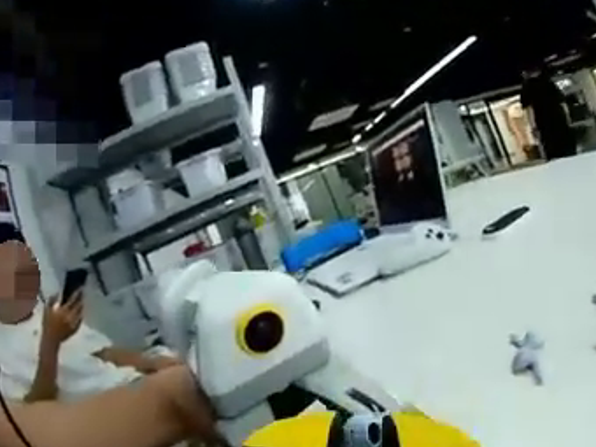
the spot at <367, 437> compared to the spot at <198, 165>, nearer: the spot at <367, 437>
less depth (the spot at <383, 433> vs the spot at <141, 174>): the spot at <383, 433>
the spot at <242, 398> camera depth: 0.2 meters
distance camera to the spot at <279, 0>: 2.7 meters
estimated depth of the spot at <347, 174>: 5.8 meters
